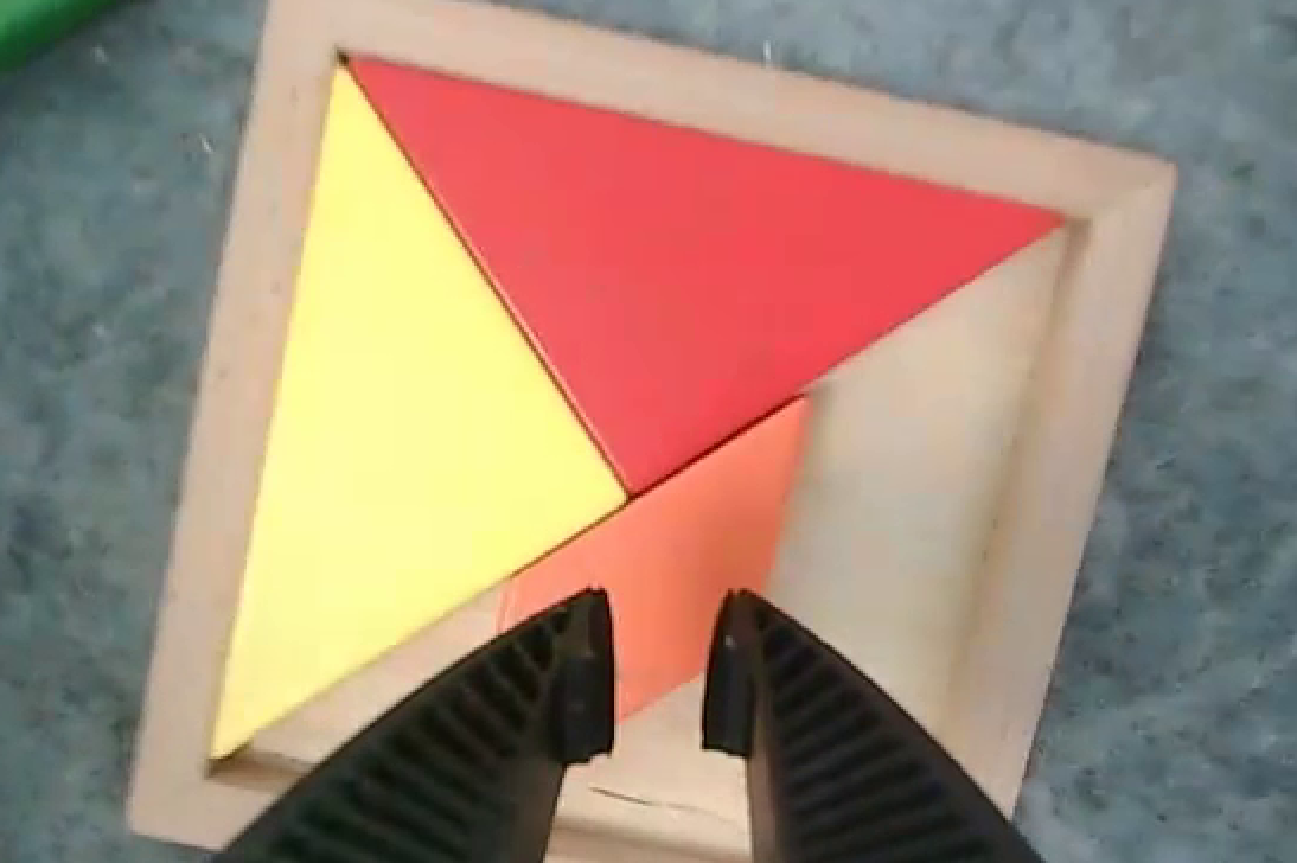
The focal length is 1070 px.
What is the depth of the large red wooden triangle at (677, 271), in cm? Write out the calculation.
Actual size: about 5.1 cm
Edge pixels: (628, 494), (708, 133)
Size in pixels = sqrt((708 - 628)^2 + (494 - 133)^2) = 370 px
Distance from the camera = focal length * actual size / size in pixels = 1070 * 5.1 / 370 = 14.7 cm
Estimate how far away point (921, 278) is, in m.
0.15
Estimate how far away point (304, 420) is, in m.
0.15
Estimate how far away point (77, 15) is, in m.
0.14
